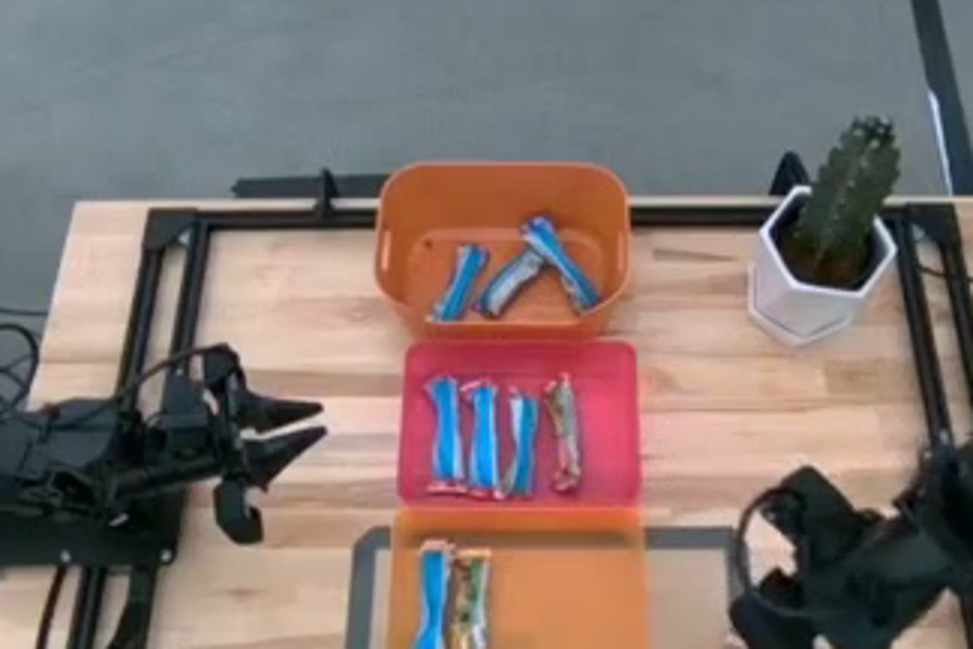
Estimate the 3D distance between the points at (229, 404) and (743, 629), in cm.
51.2
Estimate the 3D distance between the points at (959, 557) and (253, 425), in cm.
61.5
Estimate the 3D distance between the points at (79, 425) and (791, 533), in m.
0.57
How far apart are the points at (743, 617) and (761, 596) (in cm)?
2.0
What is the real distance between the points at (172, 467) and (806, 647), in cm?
55.2
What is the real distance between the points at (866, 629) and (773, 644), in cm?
8.8
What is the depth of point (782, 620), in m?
0.66
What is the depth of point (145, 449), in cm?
84.7
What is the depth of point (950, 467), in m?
0.60
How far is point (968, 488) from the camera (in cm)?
58.6
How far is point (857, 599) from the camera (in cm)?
57.6
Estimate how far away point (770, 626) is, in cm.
65.0
